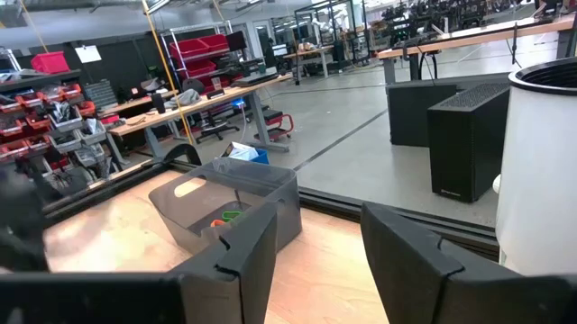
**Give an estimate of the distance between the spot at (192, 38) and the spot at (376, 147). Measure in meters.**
3.929 m

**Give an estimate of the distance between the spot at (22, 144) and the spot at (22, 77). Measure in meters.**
0.421 m

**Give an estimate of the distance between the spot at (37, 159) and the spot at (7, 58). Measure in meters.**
1.912 m

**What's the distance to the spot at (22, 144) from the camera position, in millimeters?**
1850 mm

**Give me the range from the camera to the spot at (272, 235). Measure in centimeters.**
9.0 cm

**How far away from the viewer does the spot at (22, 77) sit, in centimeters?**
182.5 cm

